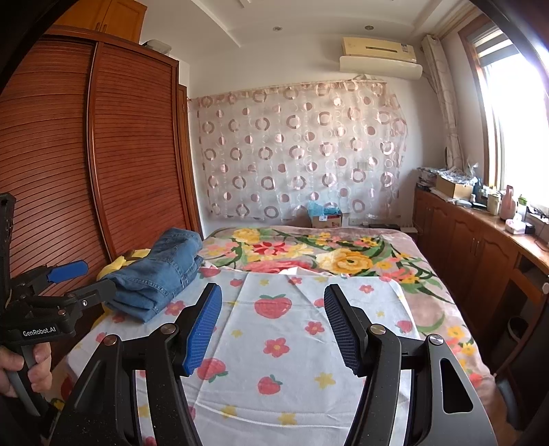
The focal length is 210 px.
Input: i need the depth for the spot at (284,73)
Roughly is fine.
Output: 1.7 metres
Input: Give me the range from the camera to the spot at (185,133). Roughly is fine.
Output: 1.3 metres
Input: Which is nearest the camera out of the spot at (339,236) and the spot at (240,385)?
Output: the spot at (240,385)
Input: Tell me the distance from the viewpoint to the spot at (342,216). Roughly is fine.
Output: 2.1 metres
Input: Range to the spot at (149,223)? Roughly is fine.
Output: 1.0 metres
